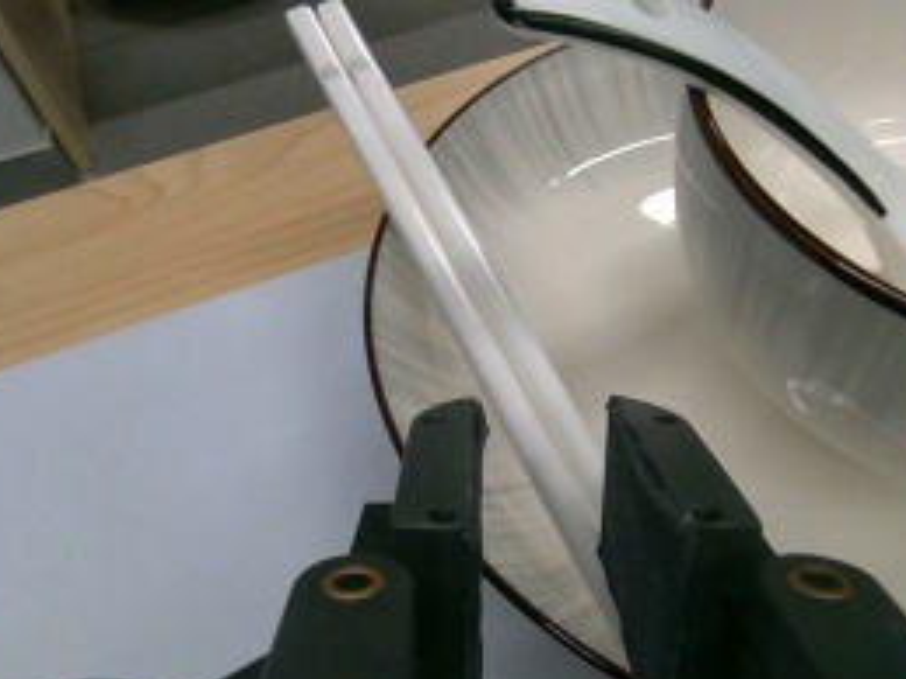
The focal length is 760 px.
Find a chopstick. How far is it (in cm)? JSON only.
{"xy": [508, 358], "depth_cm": 12.1}
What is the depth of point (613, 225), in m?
0.179
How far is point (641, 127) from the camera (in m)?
0.186
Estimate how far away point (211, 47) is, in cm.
138.8
